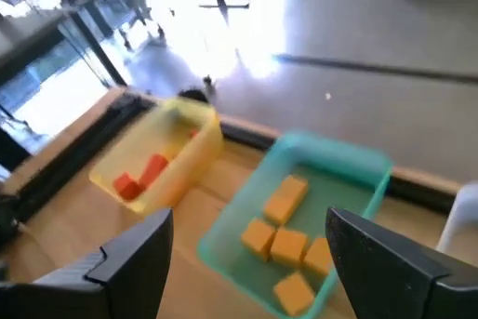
- Euclidean distance to the gripper's fingertips: which is smaller, that of the teal bin at pixel (345,170) or that of the orange block at pixel (157,162)? Name the object.
1) the teal bin
2) the orange block
- 1
- From the camera's view, does the yellow bin at pixel (159,135) sit to the right or to the left of the brightly pale block at pixel (285,199)?
1) left
2) right
- 1
- Does 50 cm of forward motion undershoot the brightly pale block at pixel (285,199), in terms of where the gripper's fingertips end up?
1) No
2) Yes
- 1
- Which is true of the yellow bin at pixel (159,135) compared with the teal bin at pixel (345,170): it is farther from the camera, or it is closer to the camera?
1) closer
2) farther
- 2
